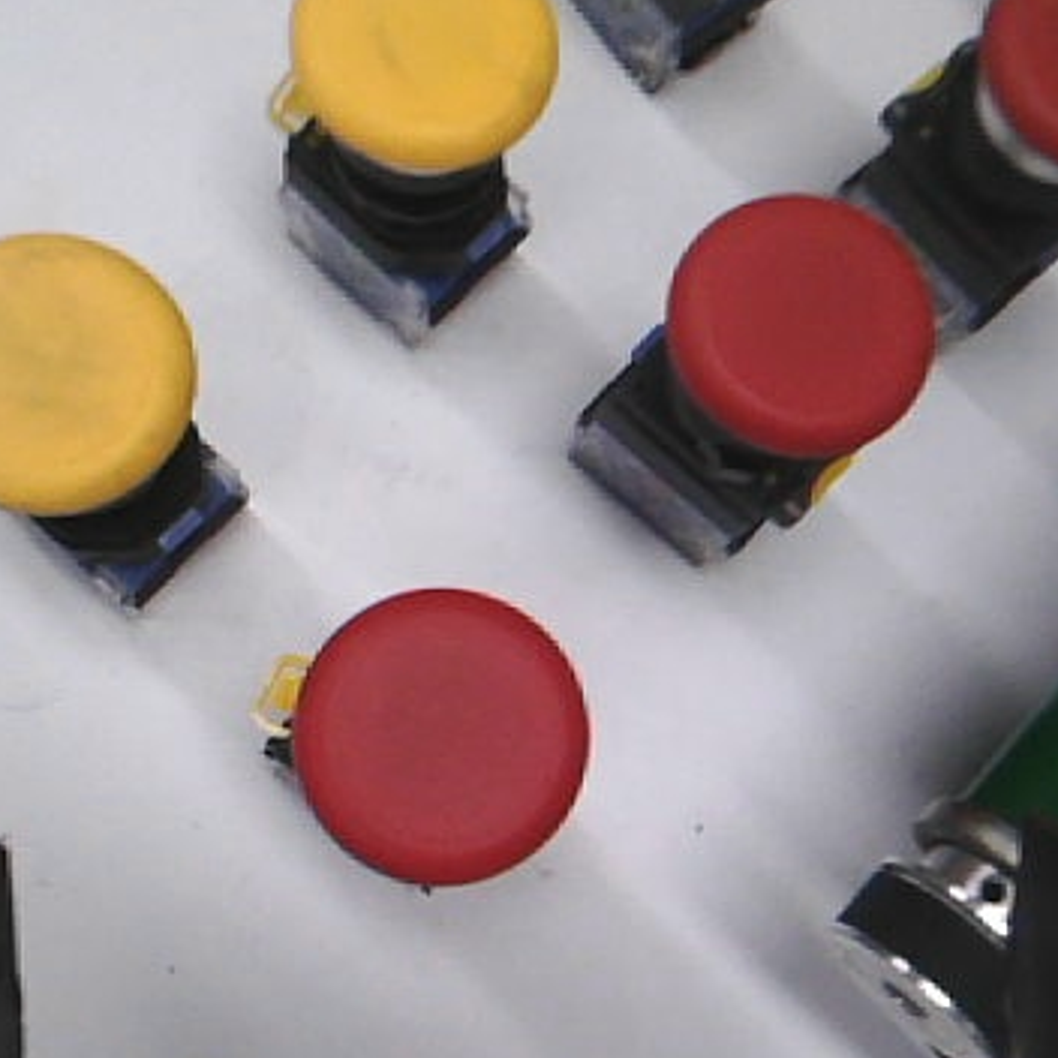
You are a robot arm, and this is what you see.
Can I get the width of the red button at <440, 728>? 38 mm
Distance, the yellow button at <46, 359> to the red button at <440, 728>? 70 mm
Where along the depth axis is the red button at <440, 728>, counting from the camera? 190 mm
